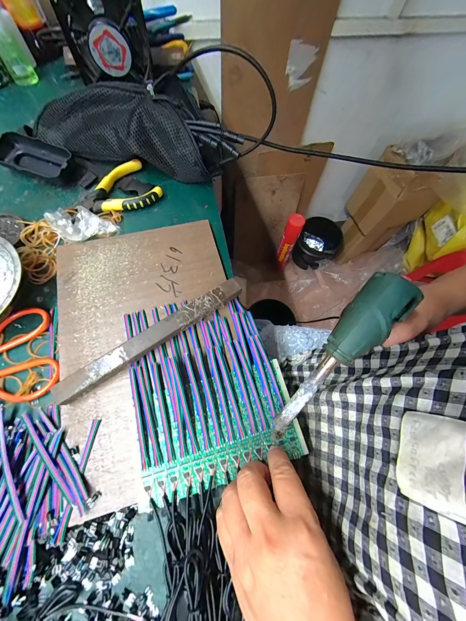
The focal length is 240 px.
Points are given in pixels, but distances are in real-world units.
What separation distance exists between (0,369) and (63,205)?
23.1 centimetres

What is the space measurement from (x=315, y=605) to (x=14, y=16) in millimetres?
824

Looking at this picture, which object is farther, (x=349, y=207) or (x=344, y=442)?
(x=349, y=207)

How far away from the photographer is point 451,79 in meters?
0.67

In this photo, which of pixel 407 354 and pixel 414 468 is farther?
pixel 407 354

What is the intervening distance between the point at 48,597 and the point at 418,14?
3.345ft

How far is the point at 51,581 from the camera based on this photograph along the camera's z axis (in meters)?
0.20

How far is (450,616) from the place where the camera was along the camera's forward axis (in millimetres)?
129

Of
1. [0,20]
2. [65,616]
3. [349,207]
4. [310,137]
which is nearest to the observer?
[65,616]

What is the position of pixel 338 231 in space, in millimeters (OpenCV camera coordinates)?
(479, -360, 1074)

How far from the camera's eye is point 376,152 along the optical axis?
840 mm

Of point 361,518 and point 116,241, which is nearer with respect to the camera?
point 361,518

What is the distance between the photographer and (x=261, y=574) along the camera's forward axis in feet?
0.49

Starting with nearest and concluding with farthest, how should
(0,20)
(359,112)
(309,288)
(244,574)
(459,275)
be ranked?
1. (244,574)
2. (459,275)
3. (0,20)
4. (359,112)
5. (309,288)

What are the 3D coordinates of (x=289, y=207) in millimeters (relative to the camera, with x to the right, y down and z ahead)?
(223, -407, 928)

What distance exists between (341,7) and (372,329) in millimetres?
634

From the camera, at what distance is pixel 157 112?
30.6cm

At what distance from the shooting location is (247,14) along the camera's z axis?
0.53 m

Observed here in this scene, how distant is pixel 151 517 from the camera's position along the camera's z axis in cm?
20.8

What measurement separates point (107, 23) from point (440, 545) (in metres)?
0.67

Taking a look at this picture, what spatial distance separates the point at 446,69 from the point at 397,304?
89.2 centimetres

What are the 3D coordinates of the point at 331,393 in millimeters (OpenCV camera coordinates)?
(108, 92, 260)

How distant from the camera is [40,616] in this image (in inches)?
7.27
